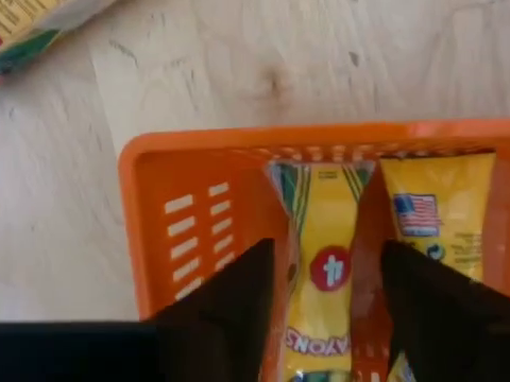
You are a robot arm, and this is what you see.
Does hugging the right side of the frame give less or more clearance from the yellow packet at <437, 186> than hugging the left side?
Less
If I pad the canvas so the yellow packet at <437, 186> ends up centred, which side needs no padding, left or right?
Left
